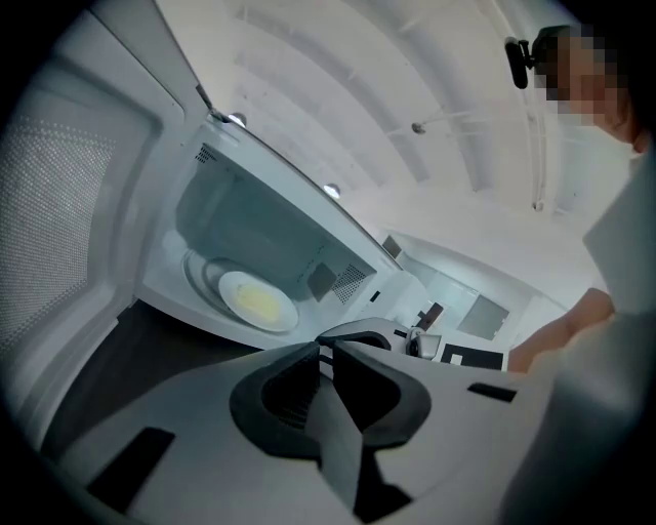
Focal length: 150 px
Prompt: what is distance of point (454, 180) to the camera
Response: 97 in

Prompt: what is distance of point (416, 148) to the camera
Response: 97 in

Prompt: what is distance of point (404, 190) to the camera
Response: 147 in

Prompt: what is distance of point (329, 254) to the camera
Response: 15 in

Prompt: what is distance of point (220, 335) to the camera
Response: 7 in

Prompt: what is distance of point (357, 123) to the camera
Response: 109 in

